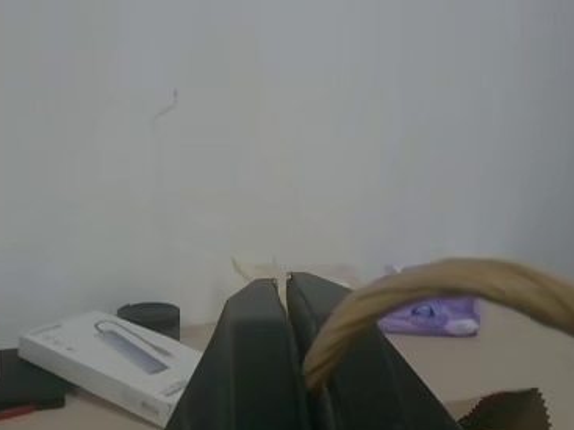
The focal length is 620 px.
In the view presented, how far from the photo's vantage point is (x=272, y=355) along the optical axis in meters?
0.066

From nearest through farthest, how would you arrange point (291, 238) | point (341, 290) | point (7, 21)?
point (341, 290)
point (7, 21)
point (291, 238)

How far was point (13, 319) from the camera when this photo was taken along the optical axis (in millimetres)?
591

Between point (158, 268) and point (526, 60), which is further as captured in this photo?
point (526, 60)

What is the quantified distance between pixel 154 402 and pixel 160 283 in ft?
0.760

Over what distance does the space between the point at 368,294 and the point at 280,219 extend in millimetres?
674

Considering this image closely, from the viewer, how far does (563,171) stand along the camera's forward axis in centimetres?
99.4

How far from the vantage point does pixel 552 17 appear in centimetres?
94.0

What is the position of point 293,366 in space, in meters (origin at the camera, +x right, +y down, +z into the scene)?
(0.001, 0.016, 0.065)

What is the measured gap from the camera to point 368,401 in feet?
0.203

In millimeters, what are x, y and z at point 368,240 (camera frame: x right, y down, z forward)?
(104, 34, 817)

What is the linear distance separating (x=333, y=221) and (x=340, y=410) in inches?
28.61

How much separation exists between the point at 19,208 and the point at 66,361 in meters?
0.174

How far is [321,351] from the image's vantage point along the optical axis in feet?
0.216

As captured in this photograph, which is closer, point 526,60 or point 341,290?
point 341,290

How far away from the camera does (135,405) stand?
460mm

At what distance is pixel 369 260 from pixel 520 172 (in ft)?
0.943

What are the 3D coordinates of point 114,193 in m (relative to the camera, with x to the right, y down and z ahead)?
(-0.178, -0.023, 0.631)

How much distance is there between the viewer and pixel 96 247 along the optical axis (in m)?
0.627

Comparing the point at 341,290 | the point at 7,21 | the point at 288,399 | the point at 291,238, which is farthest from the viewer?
the point at 291,238

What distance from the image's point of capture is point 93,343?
52.2 cm

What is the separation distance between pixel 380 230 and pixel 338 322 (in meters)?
0.767
